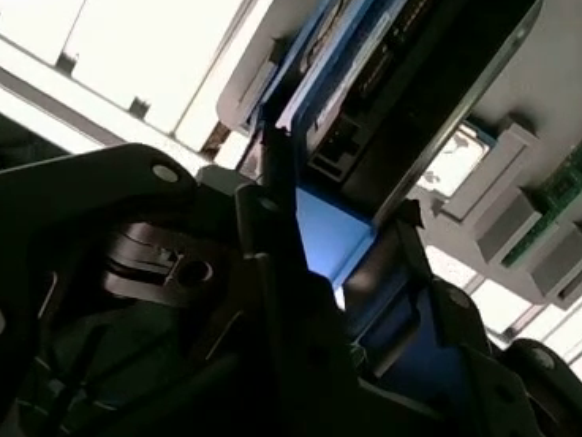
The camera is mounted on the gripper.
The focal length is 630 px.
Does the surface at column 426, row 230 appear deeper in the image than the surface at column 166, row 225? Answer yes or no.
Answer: yes
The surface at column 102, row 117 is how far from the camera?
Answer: 31.2 cm
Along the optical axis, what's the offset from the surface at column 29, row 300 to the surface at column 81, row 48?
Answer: 22.4 cm
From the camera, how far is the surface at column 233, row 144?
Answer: 31.6 cm
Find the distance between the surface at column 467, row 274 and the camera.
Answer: 34.1 cm
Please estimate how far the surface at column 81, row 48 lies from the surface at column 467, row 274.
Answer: 22.9 cm
